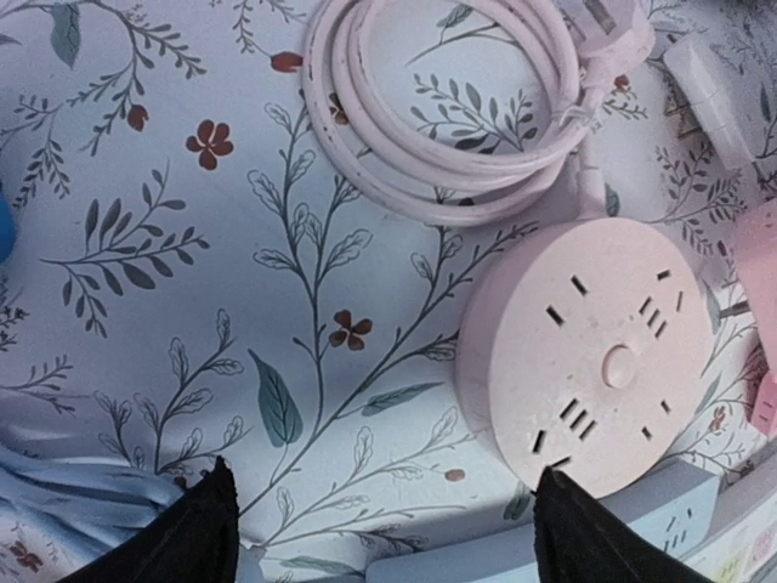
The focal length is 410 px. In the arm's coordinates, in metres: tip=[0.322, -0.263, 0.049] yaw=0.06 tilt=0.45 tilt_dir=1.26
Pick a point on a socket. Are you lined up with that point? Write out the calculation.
Socket: at (584, 339)
Going straight down, the gripper lands at: (363, 431)
Offset right in the picture ≈ 0.066 m
Offset up in the picture ≈ 0.034 m
Picture right, in the arm's axes = (cos(yaw), sin(yaw)) = (cos(0.06), sin(0.06)) = (0.998, 0.060)
Picture up, in the arm's axes = (-sin(yaw), cos(yaw)) = (-0.060, 0.998)
Move = offset right × picture right + offset up × picture up = 0.066 × (0.998, 0.060) + 0.034 × (-0.060, 0.998) = (0.064, 0.038) m
Target = tip + move = (0.322, -0.263) + (0.064, 0.038) = (0.386, -0.225) m
Distance to move = √(0.064² + 0.038²) = 0.074 m
Lined up (within 0.02 m)? 0.074 ≥ 0.02, so no
